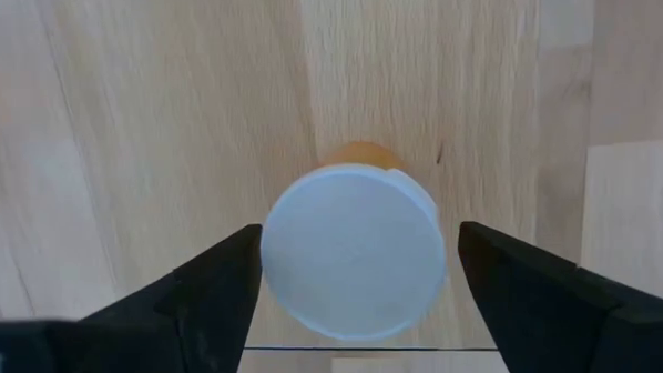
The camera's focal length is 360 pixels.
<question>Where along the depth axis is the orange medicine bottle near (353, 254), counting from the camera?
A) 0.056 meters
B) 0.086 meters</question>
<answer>B</answer>
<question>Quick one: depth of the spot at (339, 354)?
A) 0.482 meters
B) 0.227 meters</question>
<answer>B</answer>
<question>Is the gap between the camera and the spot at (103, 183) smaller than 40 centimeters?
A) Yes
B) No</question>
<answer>A</answer>
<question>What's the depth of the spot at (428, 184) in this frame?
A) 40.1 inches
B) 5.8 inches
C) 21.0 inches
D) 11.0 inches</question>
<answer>B</answer>
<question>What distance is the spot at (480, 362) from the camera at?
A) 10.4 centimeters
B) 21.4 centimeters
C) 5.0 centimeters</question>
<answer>B</answer>
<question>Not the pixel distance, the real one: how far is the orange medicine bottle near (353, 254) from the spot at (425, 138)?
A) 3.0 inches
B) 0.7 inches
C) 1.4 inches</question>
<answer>A</answer>
